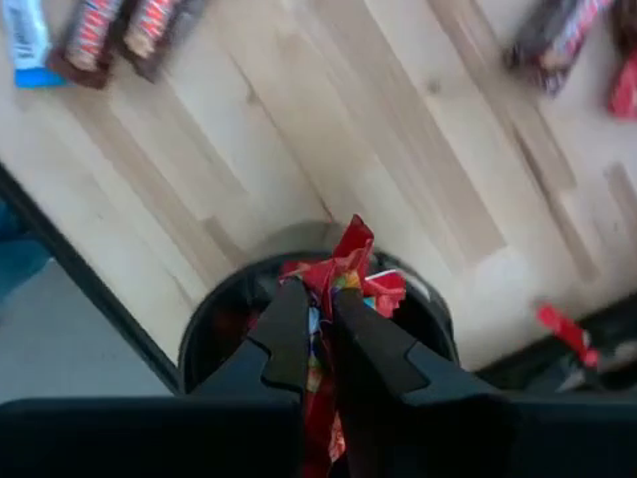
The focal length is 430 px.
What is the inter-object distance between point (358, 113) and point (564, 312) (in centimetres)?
21.7

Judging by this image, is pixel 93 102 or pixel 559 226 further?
pixel 559 226

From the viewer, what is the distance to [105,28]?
10.16 inches

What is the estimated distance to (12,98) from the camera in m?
0.29

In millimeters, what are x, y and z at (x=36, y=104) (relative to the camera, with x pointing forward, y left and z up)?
(293, 202, 97)

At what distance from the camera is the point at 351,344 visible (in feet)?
0.27

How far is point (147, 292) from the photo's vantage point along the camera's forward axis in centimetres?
34.2

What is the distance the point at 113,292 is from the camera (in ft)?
1.12

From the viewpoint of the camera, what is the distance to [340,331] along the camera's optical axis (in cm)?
8.8

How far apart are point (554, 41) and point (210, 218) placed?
0.25 metres

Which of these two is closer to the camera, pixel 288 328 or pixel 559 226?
pixel 288 328

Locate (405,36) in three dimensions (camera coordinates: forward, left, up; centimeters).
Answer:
(27.8, -5.5, 12.9)

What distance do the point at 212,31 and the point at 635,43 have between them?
25.8 cm

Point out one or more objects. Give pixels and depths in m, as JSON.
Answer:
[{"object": "black basket", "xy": [212, 325], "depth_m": 0.225}]

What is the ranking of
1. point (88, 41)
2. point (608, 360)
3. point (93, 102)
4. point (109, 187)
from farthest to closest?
point (608, 360) → point (109, 187) → point (93, 102) → point (88, 41)

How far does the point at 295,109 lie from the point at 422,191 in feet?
0.35

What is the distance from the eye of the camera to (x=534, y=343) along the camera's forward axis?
0.35m

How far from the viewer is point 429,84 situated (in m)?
0.29
